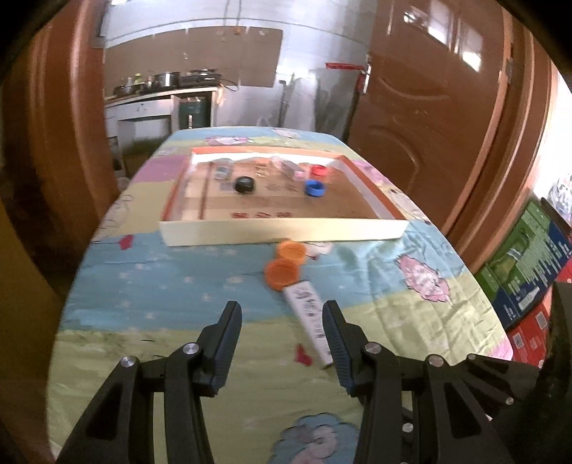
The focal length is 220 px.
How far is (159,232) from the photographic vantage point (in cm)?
22.5

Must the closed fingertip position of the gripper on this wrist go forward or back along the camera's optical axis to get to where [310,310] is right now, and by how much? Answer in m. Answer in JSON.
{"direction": "forward", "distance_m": 0.043}

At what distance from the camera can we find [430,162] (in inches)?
22.64

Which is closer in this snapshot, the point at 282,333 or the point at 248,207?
the point at 282,333

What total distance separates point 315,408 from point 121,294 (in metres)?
0.190

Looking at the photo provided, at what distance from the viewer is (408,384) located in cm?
6.0

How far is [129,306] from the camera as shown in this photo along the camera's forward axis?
0.153m

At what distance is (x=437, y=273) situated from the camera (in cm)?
24.3

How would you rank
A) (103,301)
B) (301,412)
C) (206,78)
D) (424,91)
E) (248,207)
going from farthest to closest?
(206,78) > (424,91) > (248,207) > (103,301) > (301,412)

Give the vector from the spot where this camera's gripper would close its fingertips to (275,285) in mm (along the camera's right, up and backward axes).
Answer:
(-7, 3, -62)

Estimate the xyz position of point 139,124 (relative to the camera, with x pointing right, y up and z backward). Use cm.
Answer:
(-126.4, 110.2, -138.8)

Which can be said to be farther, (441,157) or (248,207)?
(441,157)

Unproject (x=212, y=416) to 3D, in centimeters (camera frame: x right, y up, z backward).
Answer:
(-4.7, -11.2, -11.0)

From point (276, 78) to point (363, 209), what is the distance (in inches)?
81.37

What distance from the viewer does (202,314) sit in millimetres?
166

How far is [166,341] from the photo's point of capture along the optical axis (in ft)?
0.465

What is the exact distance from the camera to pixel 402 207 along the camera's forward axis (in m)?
0.359

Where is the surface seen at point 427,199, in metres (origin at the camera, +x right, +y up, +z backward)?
(0.486, 0.168, -0.612)

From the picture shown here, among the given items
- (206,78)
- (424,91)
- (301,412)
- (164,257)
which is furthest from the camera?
(206,78)

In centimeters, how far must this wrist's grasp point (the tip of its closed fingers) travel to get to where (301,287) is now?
6.1

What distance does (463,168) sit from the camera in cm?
44.1

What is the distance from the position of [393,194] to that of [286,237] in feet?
0.944

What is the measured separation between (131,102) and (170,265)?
1.785m

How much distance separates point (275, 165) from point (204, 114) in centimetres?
153.5

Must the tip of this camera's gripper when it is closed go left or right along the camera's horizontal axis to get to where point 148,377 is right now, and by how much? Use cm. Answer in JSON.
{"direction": "left", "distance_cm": 5.1}

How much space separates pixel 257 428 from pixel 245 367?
0.047 m

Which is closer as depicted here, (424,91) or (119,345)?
(119,345)
